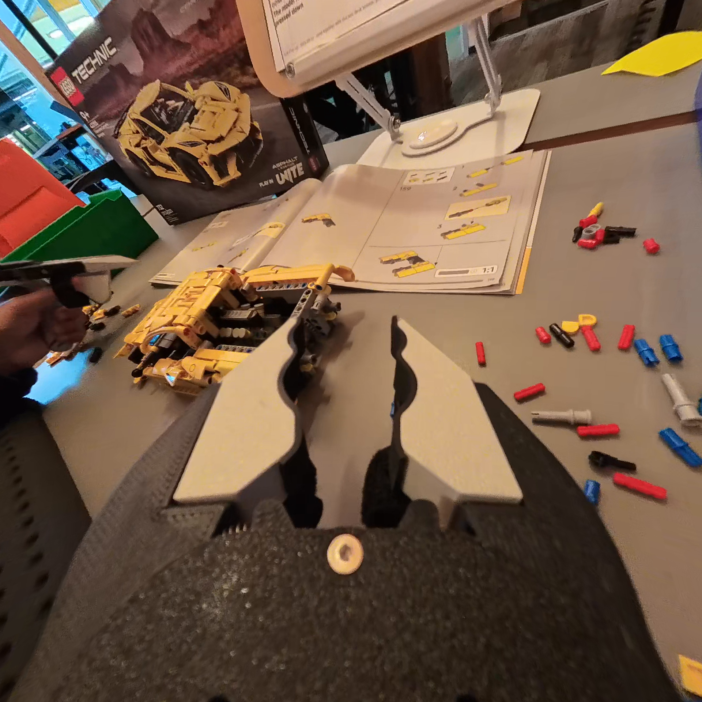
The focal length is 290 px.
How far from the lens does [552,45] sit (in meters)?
2.184

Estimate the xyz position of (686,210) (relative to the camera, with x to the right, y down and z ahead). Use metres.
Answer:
(0.216, -0.090, 0.190)

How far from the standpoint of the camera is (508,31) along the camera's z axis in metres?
2.647

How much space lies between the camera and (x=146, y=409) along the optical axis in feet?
0.938

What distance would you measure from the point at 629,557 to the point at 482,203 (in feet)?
0.886

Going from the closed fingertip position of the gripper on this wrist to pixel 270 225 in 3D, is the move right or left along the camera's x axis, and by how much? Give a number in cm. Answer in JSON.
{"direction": "left", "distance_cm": 9.9}

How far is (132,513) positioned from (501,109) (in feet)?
1.665

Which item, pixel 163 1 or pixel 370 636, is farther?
pixel 163 1

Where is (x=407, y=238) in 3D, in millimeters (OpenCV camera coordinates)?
(54, -109, 285)

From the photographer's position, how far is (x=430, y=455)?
2.77 inches

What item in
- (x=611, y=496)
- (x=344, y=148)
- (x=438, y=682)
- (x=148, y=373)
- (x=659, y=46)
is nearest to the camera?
(x=438, y=682)

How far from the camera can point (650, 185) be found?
0.697ft

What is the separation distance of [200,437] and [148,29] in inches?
22.38

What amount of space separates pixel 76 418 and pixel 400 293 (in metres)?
0.374

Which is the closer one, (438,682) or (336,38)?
(438,682)

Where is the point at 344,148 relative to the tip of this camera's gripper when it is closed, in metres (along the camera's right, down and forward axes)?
(-0.011, -0.340, 0.364)

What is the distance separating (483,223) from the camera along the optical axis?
10.12 inches

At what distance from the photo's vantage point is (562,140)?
289 mm

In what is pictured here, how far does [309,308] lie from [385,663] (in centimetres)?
19.7

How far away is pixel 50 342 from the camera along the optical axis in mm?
392

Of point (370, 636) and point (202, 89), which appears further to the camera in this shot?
point (202, 89)

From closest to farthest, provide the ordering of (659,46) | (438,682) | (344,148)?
(438,682)
(659,46)
(344,148)

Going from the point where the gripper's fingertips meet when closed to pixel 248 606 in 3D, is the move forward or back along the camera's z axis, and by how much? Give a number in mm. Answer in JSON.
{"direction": "back", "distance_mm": 108}

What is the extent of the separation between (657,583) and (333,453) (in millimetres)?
145

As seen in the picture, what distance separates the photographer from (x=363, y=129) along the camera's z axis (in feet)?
7.627

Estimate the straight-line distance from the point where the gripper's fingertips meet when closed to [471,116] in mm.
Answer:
406

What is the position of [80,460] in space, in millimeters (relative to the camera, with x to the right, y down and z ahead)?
(-255, 103, 278)
